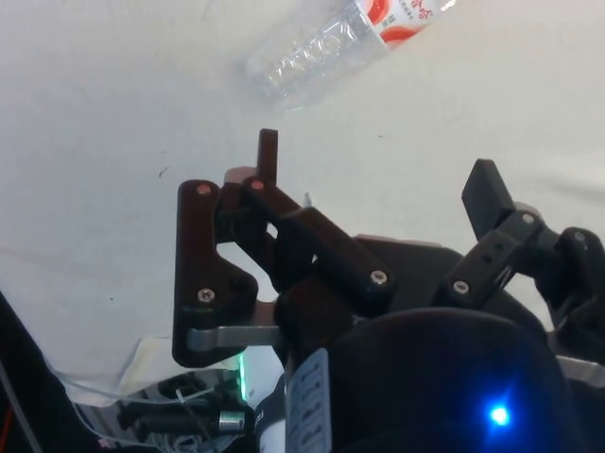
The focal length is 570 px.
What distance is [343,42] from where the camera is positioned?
46.0cm

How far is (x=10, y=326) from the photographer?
2.472ft

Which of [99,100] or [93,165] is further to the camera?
[93,165]

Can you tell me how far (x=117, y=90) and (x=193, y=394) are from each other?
475mm

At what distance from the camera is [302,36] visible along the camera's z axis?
0.50m

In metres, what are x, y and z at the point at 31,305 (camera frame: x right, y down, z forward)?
(-0.334, 0.084, 0.711)

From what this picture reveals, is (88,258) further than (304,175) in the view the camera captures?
Yes

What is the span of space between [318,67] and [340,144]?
90mm

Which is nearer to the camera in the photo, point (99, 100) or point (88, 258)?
point (99, 100)

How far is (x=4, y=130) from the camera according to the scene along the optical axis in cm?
54.0

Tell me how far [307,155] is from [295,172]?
25 mm

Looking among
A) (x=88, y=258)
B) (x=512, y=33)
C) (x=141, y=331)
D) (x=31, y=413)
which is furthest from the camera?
(x=31, y=413)

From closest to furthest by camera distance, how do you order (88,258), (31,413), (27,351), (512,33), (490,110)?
1. (512,33)
2. (490,110)
3. (88,258)
4. (27,351)
5. (31,413)

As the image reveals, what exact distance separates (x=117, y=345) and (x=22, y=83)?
0.39m

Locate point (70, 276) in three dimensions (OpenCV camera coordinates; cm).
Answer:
(-27.5, 4.6, 68.1)

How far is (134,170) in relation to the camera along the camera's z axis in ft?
1.92

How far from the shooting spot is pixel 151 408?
0.86 metres

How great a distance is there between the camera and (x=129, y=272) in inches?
26.97

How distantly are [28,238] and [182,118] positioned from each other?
234mm

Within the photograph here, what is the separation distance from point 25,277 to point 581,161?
2.110 ft

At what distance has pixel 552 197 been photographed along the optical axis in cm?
66.4

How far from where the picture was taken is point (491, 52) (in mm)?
532

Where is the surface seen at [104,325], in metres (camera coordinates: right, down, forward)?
(-0.259, 0.115, 0.749)
